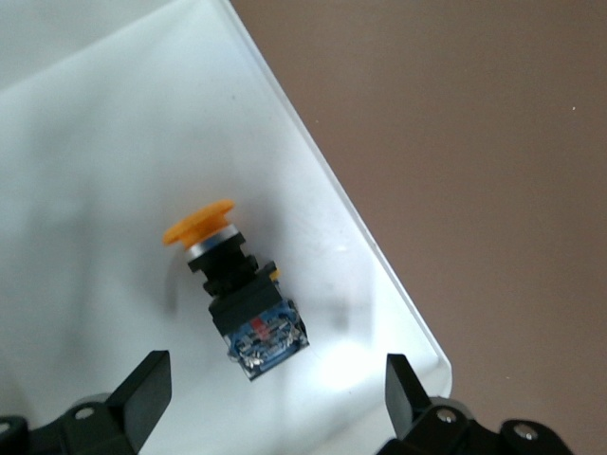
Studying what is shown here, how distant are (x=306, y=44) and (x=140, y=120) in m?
0.279

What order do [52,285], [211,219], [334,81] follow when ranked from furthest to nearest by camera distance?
[334,81] → [52,285] → [211,219]

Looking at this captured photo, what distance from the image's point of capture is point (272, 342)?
17.0 centimetres

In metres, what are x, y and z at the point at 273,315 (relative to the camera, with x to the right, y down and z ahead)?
(-0.015, 0.040, 0.170)

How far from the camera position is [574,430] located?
1.342ft

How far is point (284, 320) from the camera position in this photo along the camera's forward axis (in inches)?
6.75

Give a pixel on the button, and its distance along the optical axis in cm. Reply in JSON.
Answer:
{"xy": [234, 285], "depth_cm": 17.0}

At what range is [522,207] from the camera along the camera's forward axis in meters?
0.416

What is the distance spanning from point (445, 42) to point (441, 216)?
0.202 m

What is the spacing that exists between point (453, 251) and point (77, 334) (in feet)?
1.188

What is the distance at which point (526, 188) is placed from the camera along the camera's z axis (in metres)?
0.417

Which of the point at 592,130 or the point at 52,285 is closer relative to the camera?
the point at 52,285

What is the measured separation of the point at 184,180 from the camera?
19.7 centimetres

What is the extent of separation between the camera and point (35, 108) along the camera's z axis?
0.192m

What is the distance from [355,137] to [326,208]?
0.233 m

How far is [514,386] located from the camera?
408mm

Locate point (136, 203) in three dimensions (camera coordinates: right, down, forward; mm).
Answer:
(-91, -14, 195)

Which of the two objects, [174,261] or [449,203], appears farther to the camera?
[449,203]

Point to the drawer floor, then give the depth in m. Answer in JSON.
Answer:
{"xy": [85, 172], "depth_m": 0.194}
